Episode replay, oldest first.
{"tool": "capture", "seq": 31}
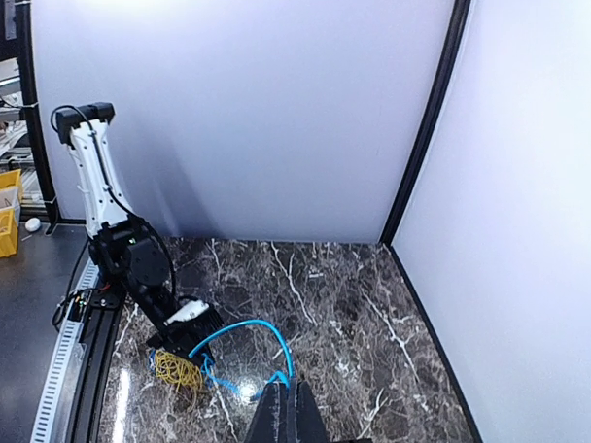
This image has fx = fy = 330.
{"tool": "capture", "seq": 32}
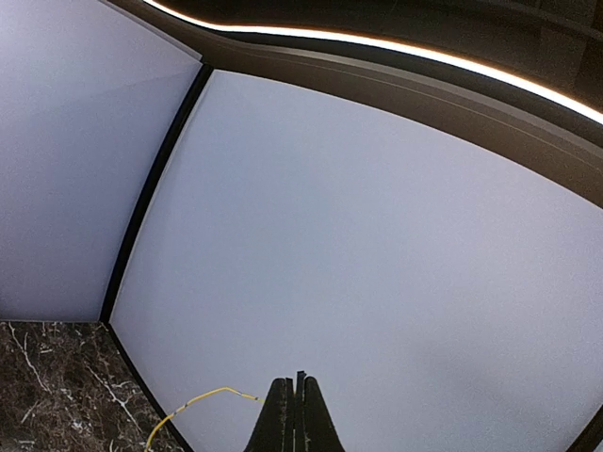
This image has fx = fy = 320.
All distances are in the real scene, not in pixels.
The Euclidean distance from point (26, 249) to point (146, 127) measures 51.5 cm.
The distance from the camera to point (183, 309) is 78.9 cm.
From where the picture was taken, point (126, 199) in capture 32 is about 92.2 cm away.
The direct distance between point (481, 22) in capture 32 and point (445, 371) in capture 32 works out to 203.5 cm.
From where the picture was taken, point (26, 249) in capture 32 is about 71.5 cm away.
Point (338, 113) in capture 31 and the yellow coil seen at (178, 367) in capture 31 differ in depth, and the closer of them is the yellow coil seen at (178, 367) in capture 31.
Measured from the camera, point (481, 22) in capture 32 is 147.5 cm away.
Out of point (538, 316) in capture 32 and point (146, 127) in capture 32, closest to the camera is point (538, 316) in capture 32.
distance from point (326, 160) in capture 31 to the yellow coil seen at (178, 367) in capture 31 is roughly 60.5 cm
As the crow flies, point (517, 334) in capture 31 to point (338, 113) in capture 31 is 63.1 cm.
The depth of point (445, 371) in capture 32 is 43.8 cm.
